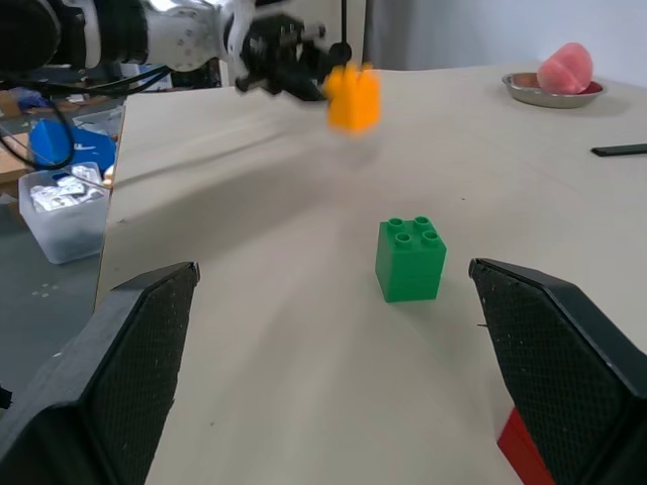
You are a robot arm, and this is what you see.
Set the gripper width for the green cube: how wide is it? 4.2cm
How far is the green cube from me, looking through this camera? 22.0cm
